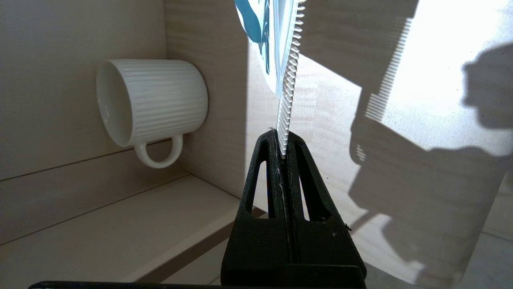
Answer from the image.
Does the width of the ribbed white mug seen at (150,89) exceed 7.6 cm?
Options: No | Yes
Yes
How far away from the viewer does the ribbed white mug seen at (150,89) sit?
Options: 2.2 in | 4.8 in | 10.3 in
10.3 in
